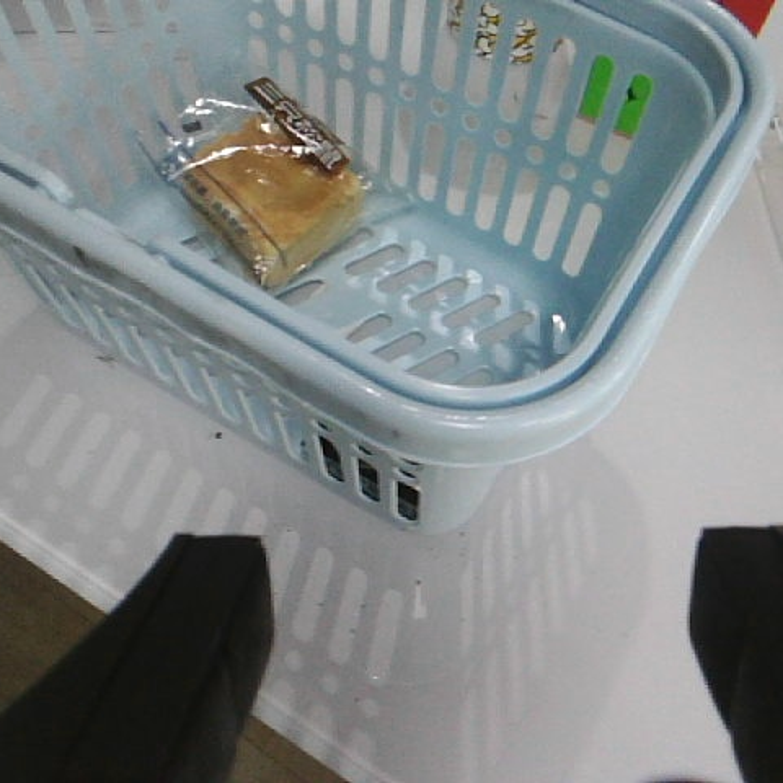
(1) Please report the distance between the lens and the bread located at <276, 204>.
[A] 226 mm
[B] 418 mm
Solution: B
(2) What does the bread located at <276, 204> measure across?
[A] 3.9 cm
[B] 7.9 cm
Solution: B
